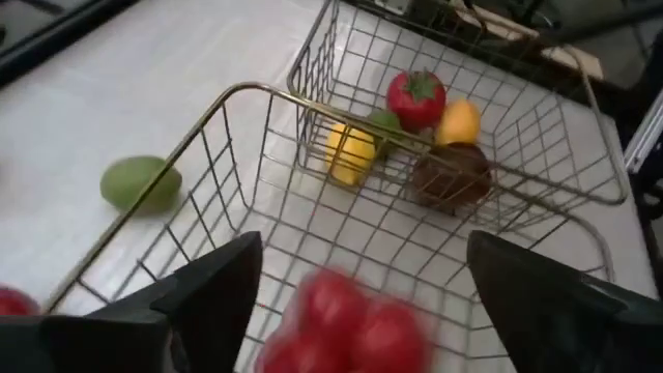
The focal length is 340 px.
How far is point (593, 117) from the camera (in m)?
0.543
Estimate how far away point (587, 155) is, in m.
0.485
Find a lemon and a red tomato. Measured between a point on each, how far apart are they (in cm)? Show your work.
Lemon: at (459, 127), depth: about 35.5 cm
Red tomato: at (415, 92), depth: about 34.9 cm
Difference in the image plane: about 6.0 cm
Depth difference = 35.5 - 34.9 = 0.6 cm
Distance = sqrt(difference in the image plane^2 + depth difference^2) = sqrt(6.0^2 + 0.6^2) = 6.0 cm
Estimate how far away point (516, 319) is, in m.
0.082
